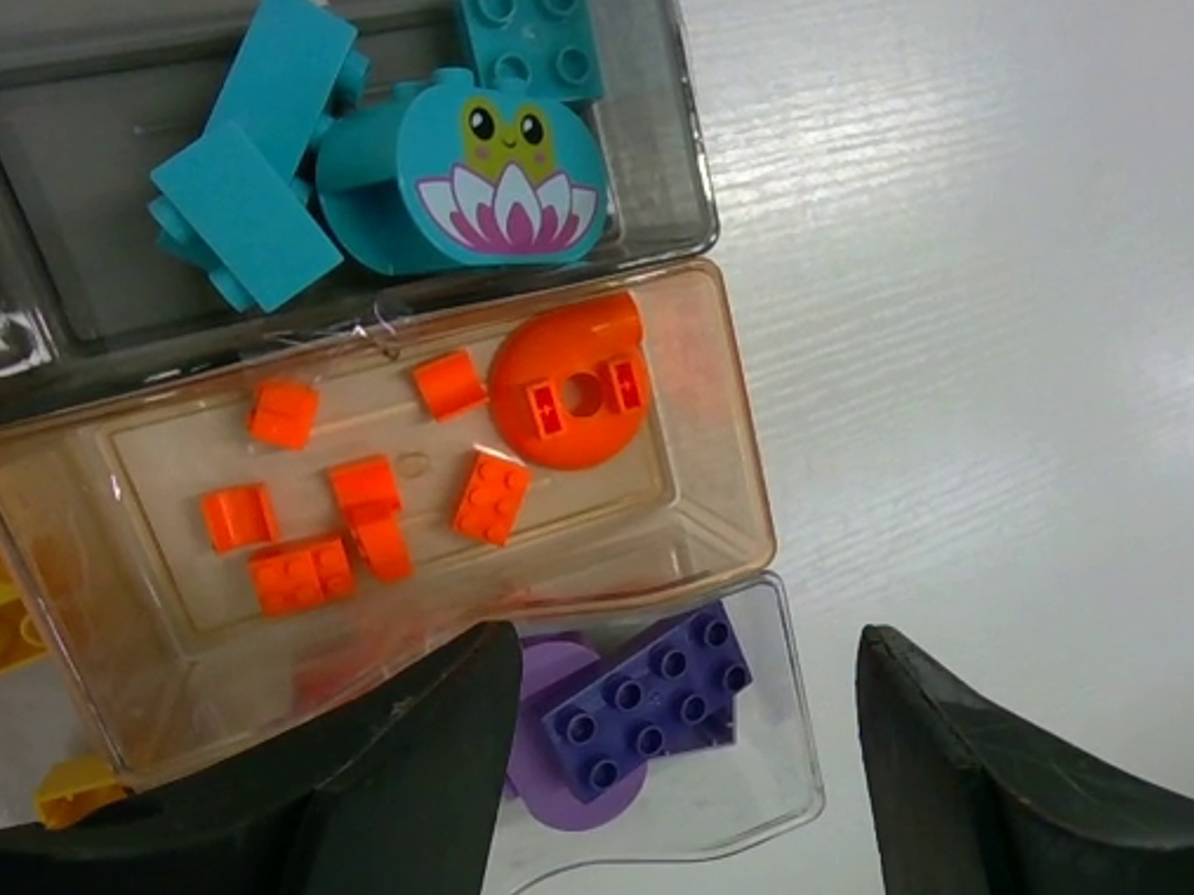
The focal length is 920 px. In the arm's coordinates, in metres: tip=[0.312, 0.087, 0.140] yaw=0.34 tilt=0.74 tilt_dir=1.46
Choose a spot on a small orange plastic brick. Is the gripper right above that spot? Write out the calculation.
Small orange plastic brick: pixel (495, 488)
Spot straight below the gripper: (531, 500)
Gap right in the image ≈ -0.012 m
Gap up in the image ≈ 0.006 m
Image right, in the arm's axes = (cos(yaw), sin(yaw)) = (cos(0.34), sin(0.34)) = (0.943, 0.333)
Image up, in the arm's axes = (-sin(yaw), cos(yaw)) = (-0.333, 0.943)
Move = gap right * image right + gap up * image up = -0.012 * (0.943, 0.333) + 0.006 * (-0.333, 0.943) = (-0.013, 0.002) m
Target = tip + move = (0.312, 0.087) + (-0.013, 0.002) = (0.299, 0.089) m
Length of the move = sqrt((-0.013)^2 + 0.002^2) = 0.013 m
Lined up (within 0.02 m)? 0.013 < 0.02, so yes
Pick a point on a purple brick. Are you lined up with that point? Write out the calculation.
Purple brick: pixel (658, 700)
Spot straight below the gripper: (531, 500)
Gap right in the image ≈ 0.025 m
Gap up in the image ≈ -0.052 m
Image right, in the arm's axes = (cos(yaw), sin(yaw)) = (cos(0.34), sin(0.34)) = (0.943, 0.333)
Image up, in the arm's axes = (-sin(yaw), cos(yaw)) = (-0.333, 0.943)
Move = gap right * image right + gap up * image up = 0.025 * (0.943, 0.333) + (-0.052) * (-0.333, 0.943) = (0.041, -0.041) m
Target = tip + move = (0.312, 0.087) + (0.041, -0.041) = (0.353, 0.046) m
Length of the move = sqrt(0.041^2 + (-0.041)^2) = 0.058 m
Lined up (within 0.02 m)? 0.058 >= 0.02, so no
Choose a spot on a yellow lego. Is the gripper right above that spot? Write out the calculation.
Yellow lego: pixel (78, 787)
Spot straight below the gripper: (531, 500)
Gap right in the image ≈ -0.121 m
Gap up in the image ≈ -0.060 m
Image right, in the arm's axes = (cos(yaw), sin(yaw)) = (cos(0.34), sin(0.34)) = (0.943, 0.333)
Image up, in the arm's axes = (-sin(yaw), cos(yaw)) = (-0.333, 0.943)
Move = gap right * image right + gap up * image up = -0.121 * (0.943, 0.333) + (-0.060) * (-0.333, 0.943) = (-0.094, -0.097) m
Target = tip + move = (0.312, 0.087) + (-0.094, -0.097) = (0.218, -0.010) m
Length of the move = sqrt((-0.094)^2 + (-0.097)^2) = 0.135 m
Lined up (within 0.02 m)? 0.135 >= 0.02, so no
